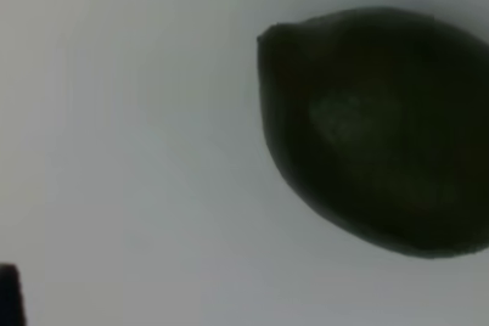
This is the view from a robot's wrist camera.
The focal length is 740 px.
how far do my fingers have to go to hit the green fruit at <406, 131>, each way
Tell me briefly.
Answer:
Should be 2.9cm right, 0.1cm up and 6.0cm forward.
